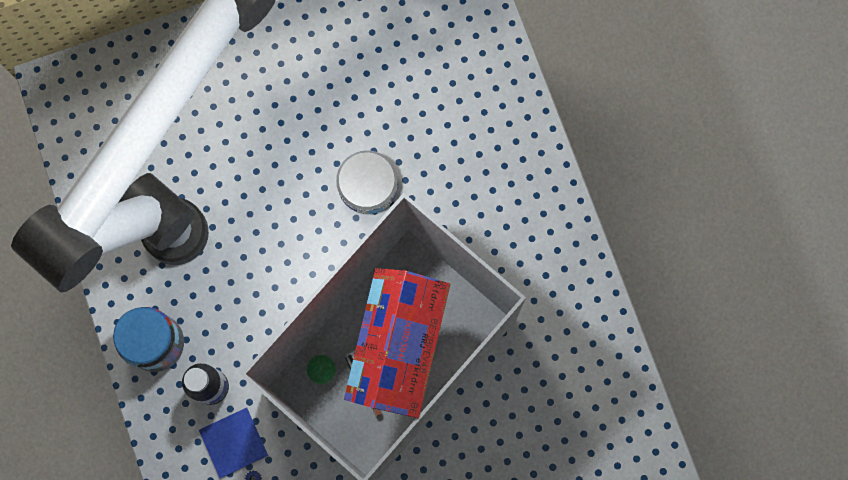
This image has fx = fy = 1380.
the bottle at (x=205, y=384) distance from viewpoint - 1.78 m
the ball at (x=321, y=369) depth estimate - 1.86 m
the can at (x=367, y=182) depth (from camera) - 1.91 m
